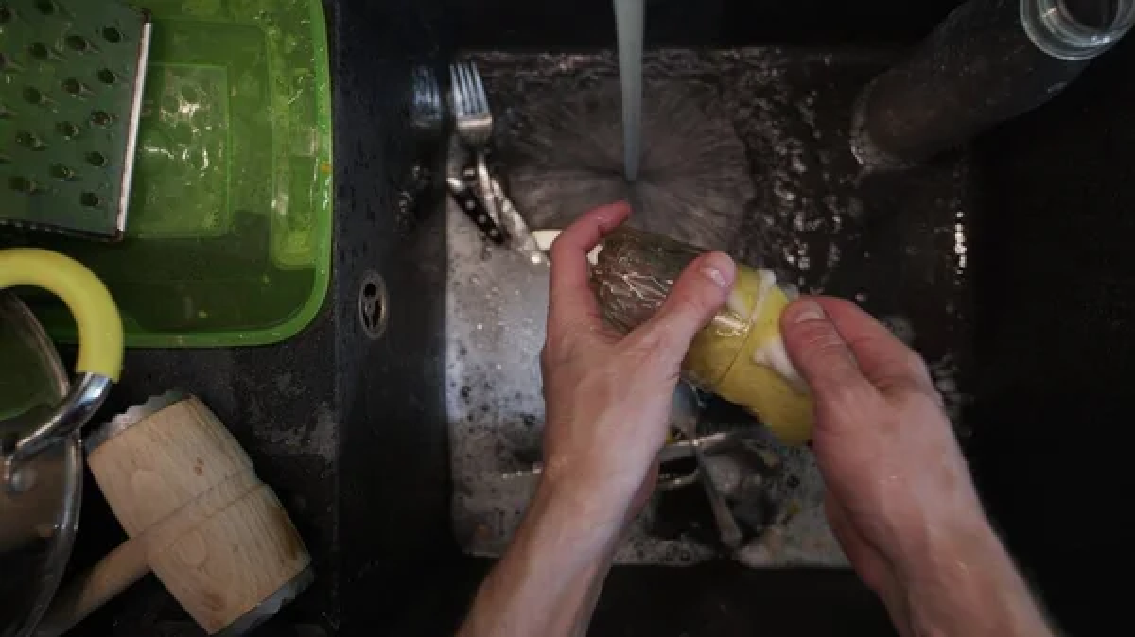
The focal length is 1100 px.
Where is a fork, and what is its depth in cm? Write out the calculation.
Position in the image: (475, 125)
Endpoints: (462, 63), (498, 225)
Size in pixels = √((498 - 462)² + (225 - 63)²) = 166 px
Actual size ≈ 11.9 cm
Depth = focal length · actual size / size in pixels = 1100 · 11.9 / 166 = 78.9 cm
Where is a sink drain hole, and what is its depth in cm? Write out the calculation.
Position in the image: (373, 305)
Endpoints: (373, 273), (373, 339)
Size in pixels = 339 - 273 = 66 px
Actual size ≈ 4.0 cm
Depth = focal length · actual size / size in pixels = 1100 · 4.0 / 66 = 66.7 cm
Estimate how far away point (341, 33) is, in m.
0.637
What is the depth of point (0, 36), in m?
0.552
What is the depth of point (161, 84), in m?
0.650
